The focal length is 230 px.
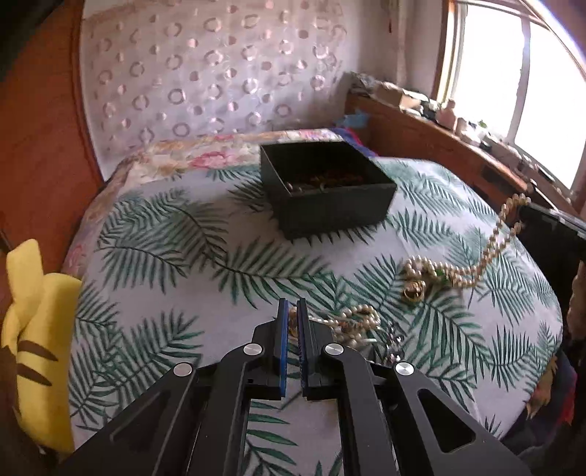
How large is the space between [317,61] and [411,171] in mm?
1926

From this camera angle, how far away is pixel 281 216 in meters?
0.23

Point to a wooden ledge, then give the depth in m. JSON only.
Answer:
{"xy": [458, 147], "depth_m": 1.016}

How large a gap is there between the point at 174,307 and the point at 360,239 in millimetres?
199

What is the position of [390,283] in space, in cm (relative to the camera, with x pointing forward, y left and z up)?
(20.2, -9.4, -3.4)

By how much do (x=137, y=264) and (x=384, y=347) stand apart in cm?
24.7

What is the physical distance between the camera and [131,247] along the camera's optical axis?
211mm

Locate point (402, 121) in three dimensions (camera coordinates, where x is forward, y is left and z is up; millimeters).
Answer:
(1383, -841, 976)

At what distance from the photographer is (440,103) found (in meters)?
1.33

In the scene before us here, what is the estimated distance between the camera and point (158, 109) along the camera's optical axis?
4.586 ft

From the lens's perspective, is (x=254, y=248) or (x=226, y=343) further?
(x=254, y=248)

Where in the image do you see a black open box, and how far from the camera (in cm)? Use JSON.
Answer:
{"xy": [326, 190], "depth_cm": 20.0}

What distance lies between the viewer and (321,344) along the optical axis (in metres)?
0.09

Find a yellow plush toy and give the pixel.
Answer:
(33, 330)

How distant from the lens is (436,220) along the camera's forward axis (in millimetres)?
282

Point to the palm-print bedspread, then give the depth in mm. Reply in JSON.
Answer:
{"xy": [176, 264], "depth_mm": 202}

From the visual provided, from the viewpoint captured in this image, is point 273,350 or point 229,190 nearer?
point 273,350

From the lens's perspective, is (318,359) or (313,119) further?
(313,119)

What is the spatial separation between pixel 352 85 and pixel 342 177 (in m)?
2.22

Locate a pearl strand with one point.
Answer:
(352,322)

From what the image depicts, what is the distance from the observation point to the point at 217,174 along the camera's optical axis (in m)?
0.32

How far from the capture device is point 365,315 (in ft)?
0.57
